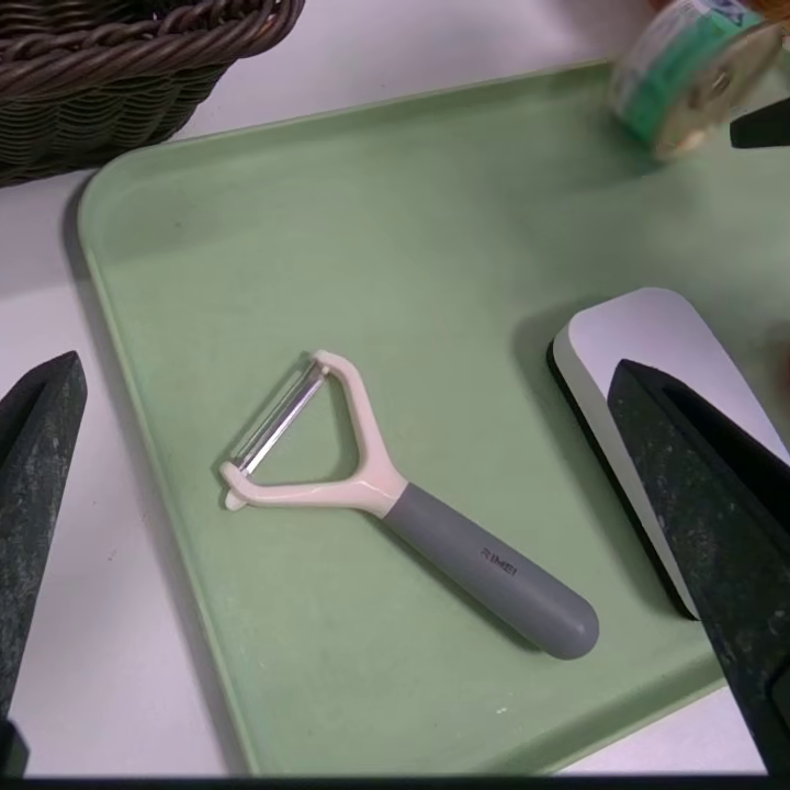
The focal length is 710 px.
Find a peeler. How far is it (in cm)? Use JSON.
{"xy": [507, 583], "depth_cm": 24.3}
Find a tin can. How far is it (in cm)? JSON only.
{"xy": [688, 72], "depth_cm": 30.1}
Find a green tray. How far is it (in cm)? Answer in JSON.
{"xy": [395, 234], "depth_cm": 30.4}
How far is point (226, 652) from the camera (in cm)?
24.1
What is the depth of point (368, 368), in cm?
28.2
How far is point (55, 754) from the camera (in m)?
0.225
